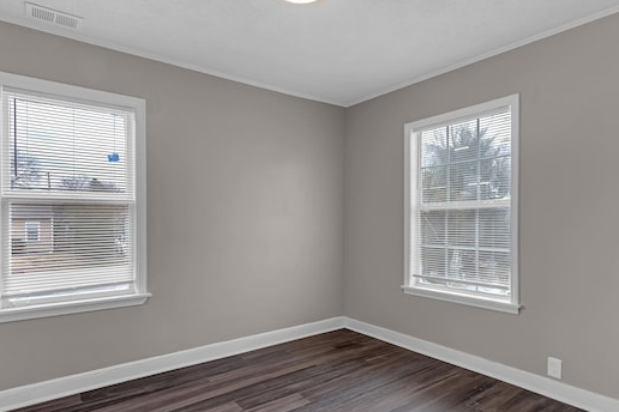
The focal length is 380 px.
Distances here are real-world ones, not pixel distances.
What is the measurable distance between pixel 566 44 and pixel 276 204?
8.87 feet

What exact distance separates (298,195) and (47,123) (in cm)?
230

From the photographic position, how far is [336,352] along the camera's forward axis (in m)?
3.62

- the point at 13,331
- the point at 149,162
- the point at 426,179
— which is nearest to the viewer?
the point at 13,331

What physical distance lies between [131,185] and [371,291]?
2655 millimetres

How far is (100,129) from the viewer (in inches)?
117

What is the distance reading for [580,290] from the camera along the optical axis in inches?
104

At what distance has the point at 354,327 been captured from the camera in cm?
436

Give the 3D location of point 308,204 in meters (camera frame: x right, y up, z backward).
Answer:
(-0.01, 0.01, -4.23)

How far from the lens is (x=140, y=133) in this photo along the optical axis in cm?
311

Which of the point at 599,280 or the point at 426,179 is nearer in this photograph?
the point at 599,280

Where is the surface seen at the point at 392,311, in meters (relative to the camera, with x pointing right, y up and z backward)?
(0.87, -1.11, -3.93)

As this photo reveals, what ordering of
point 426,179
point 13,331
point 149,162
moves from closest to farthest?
point 13,331, point 149,162, point 426,179

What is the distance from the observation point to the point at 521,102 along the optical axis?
2.99 metres

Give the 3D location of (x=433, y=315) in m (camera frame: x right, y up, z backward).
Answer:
(1.16, -1.03, -3.54)

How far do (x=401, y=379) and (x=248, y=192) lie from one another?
216 cm

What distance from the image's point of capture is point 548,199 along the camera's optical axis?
280cm

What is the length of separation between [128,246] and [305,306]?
1958mm

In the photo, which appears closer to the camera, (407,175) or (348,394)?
(348,394)

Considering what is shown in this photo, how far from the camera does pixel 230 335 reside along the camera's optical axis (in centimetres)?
356

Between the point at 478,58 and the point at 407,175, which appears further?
the point at 407,175

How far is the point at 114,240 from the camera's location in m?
3.00

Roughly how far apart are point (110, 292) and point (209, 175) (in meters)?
1.28
